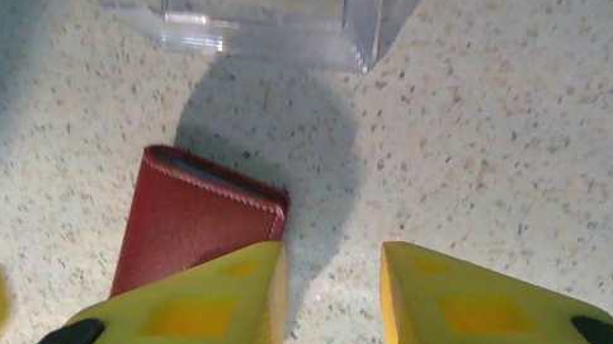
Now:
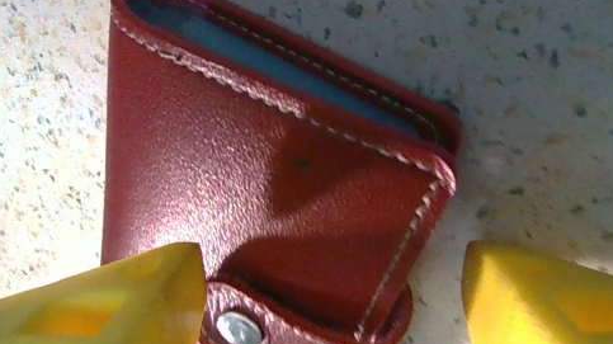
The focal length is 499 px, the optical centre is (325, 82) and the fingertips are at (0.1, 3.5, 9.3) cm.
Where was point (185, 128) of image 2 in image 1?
[176, 206]
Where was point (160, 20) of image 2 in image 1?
[163, 162]
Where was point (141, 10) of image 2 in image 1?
[155, 158]
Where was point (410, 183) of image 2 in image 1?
[267, 218]
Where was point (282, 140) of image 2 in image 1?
[218, 206]
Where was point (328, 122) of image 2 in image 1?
[237, 197]
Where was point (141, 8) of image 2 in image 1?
[155, 157]
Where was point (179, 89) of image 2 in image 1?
[174, 189]
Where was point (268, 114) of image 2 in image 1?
[213, 196]
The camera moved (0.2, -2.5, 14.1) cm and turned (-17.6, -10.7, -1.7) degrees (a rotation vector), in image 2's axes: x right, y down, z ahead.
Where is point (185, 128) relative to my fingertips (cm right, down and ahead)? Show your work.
Match in image 1: (176, 206)
Lens distortion: small
Corrected for the turn = (176, 206) rotated by (17.6, 10.7, 1.7) degrees = (275, 45)
Disparity in x = 275 − 185 = 90 px
Pixels from centre = 275 − 325 = -50 px
Depth = (focal length × move right − pixels from centre × move ahead) ÷ disparity = (499 × 0.2 − (-50) × 14.1) ÷ 90 = (99.8 − (-705)) ÷ 90 = 804.8 ÷ 90 = 8.9 cm
Right of the camera = (x − centre x) × depth ÷ focal length = (185 − 325) × 8.9 ÷ 499 = -2.5 cm
Down from the camera = (y − centre y) × depth ÷ focal length = (128 − 82) × 8.9 ÷ 499 = 0.8 cm
Offset = (right, down, depth) − fingertips = (-2.5, 0.8, 8.9) − (0.1, 3.5, 9.3) = (-2.6, -2.7, -0.4) cm
If I closed now, would that point be between the fingertips? no
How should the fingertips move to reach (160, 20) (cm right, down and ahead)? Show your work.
Match in image 1: (163, 162)
Lens distortion: small
Corrected for the turn = (163, 162) rotated by (17.6, 10.7, 1.7) degrees = (262, 4)
Disparity in x = 262 − 160 = 102 px
Pixels from centre = 262 − 325 = -63 px
Depth = (focal length × move right − pixels from centre × move ahead) ÷ disparity = (499 × 0.2 − (-63) × 14.1) ÷ 102 = (99.8 − (-888.3)) ÷ 102 = 988.1 ÷ 102 = 9.7 cm
Right of the camera = (x − centre x) × depth ÷ focal length = (160 − 325) × 9.7 ÷ 499 = -3.2 cm
Down from the camera = (y − centre y) × depth ÷ focal length = (20 − 82) × 9.7 ÷ 499 = -1.2 cm
Offset = (right, down, depth) − fingertips = (-3.2, -1.2, 9.7) − (0.1, 3.5, 9.3) = (-3.3, -4.7, 0.4) cm
If I closed now, would that point be between the fingertips? no
